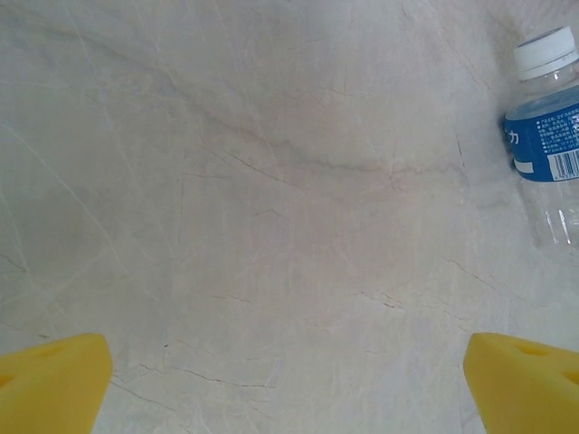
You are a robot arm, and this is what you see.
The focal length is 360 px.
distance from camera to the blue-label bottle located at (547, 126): 0.232 m
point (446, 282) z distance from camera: 0.224 m
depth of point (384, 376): 0.197 m
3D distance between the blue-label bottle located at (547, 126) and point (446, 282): 0.124 m
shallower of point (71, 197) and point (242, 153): point (71, 197)
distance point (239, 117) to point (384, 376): 0.158 m
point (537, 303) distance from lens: 0.284 m
